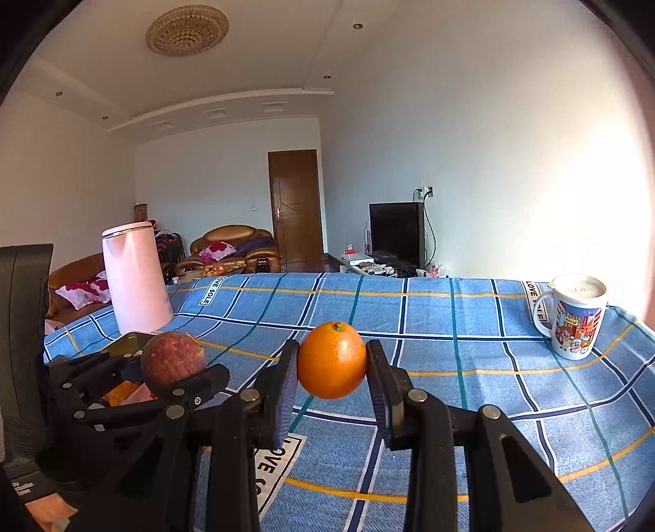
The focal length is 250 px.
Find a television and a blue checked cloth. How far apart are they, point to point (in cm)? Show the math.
Television: pixel (396, 224), depth ≈ 176.4 cm
Blue checked cloth: pixel (467, 342), depth ≈ 30.3 cm
Difference across the image ≈ 58.4 cm
Depth difference = 176.4 - 30.3 = 146.1 cm
Total distance = √(difference across the image² + depth difference²) = √(58.4² + 146.1²) = 157.3 cm
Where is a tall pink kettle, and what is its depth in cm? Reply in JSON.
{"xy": [139, 298], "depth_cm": 38.2}
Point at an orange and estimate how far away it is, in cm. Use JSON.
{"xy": [333, 351], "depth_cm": 10.2}
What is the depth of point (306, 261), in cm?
460.5
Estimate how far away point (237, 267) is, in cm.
291.6
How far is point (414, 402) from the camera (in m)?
0.074
